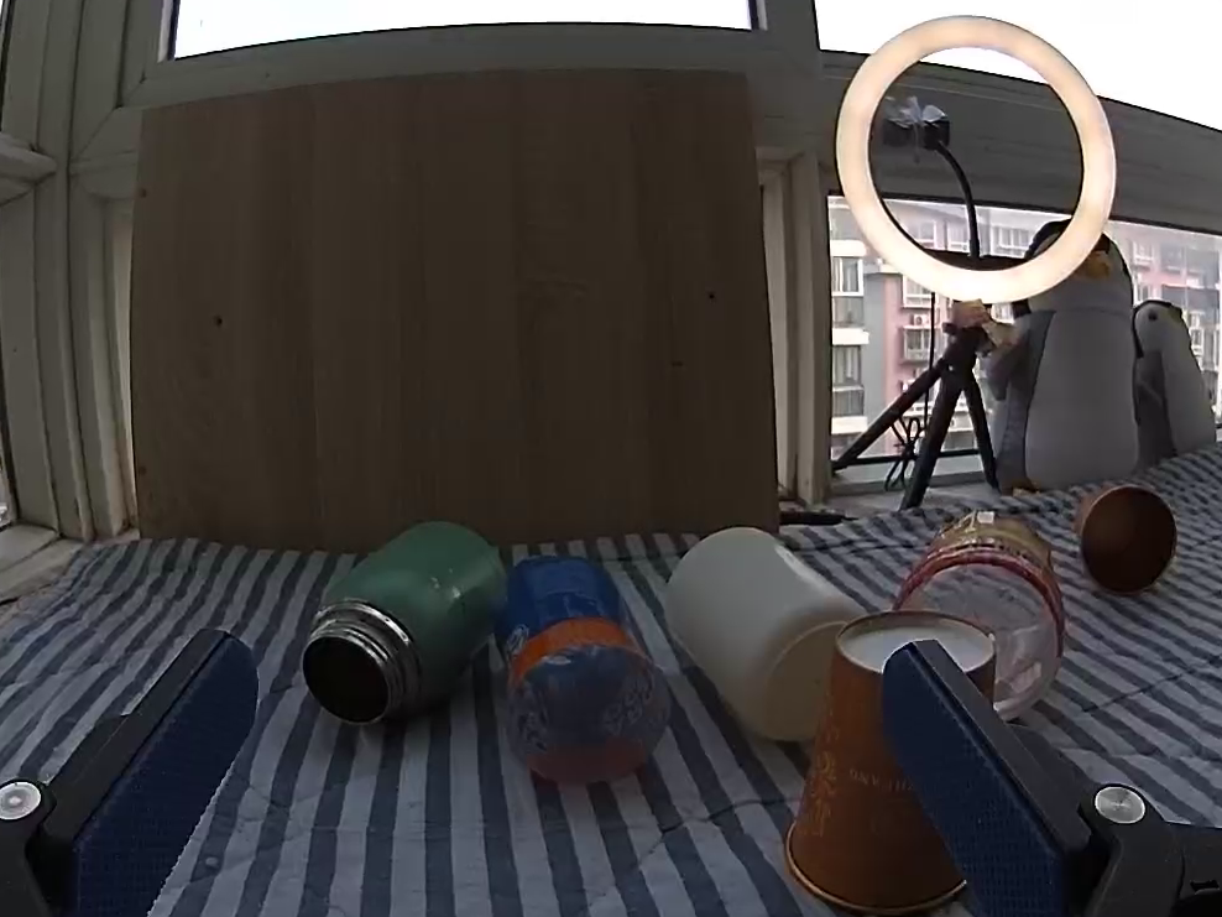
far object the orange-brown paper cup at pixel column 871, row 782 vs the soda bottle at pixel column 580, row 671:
The soda bottle
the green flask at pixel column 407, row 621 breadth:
7.6 centimetres
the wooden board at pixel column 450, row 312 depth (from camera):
59.3 centimetres
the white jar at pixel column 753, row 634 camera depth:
29.5 centimetres
